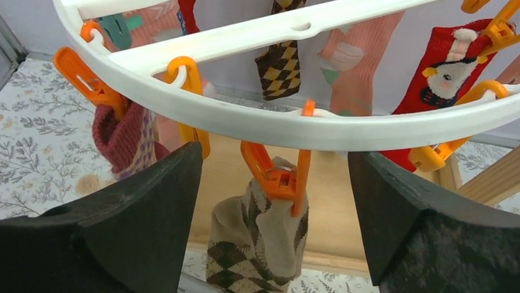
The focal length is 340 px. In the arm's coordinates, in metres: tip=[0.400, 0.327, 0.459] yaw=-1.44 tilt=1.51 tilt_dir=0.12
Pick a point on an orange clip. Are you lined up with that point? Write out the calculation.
Orange clip: at (285, 191)
Where the gripper would land if lowered straight down: (274, 150)
Error right in the picture ≈ 0.010 m
Error up in the picture ≈ 0.001 m
Picture right, in the arm's axes = (cos(yaw), sin(yaw)) = (cos(-1.44), sin(-1.44)) = (0.130, -0.991)
Picture up, in the arm's axes = (-sin(yaw), cos(yaw)) = (0.991, 0.130)
Move = error right · picture right + error up · picture up = 0.010 · (0.130, -0.991) + 0.001 · (0.991, 0.130) = (0.002, -0.010) m
Goal = tip + move = (0.400, 0.327) + (0.002, -0.010) = (0.402, 0.317) m
Length of the move = √(0.002² + (-0.010)²) = 0.010 m
Lined up (within 0.02 m)? 0.010 < 0.02, so yes
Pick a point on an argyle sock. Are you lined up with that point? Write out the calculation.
Argyle sock: at (278, 65)
Where the gripper would land if lowered straight down: (274, 150)
Error right in the picture ≈ 0.032 m
Error up in the picture ≈ 0.294 m
Picture right, in the arm's axes = (cos(yaw), sin(yaw)) = (cos(-1.44), sin(-1.44)) = (0.130, -0.991)
Picture up, in the arm's axes = (-sin(yaw), cos(yaw)) = (0.991, 0.130)
Move = error right · picture right + error up · picture up = 0.032 · (0.130, -0.991) + 0.294 · (0.991, 0.130) = (0.296, 0.007) m
Goal = tip + move = (0.400, 0.327) + (0.296, 0.007) = (0.696, 0.334) m
Length of the move = √(0.296² + 0.007²) = 0.296 m
Lined up (within 0.02 m)? 0.296 ≥ 0.02, so no
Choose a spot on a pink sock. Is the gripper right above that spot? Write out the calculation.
Pink sock: at (350, 55)
Where the gripper would land if lowered straight down: (274, 150)
Error right in the picture ≈ 0.123 m
Error up in the picture ≈ 0.261 m
Picture right, in the arm's axes = (cos(yaw), sin(yaw)) = (cos(-1.44), sin(-1.44)) = (0.130, -0.991)
Picture up, in the arm's axes = (-sin(yaw), cos(yaw)) = (0.991, 0.130)
Move = error right · picture right + error up · picture up = 0.123 · (0.130, -0.991) + 0.261 · (0.991, 0.130) = (0.275, -0.088) m
Goal = tip + move = (0.400, 0.327) + (0.275, -0.088) = (0.675, 0.239) m
Length of the move = √(0.275² + (-0.088)²) = 0.289 m
Lined up (within 0.02 m)? 0.289 ≥ 0.02, so no
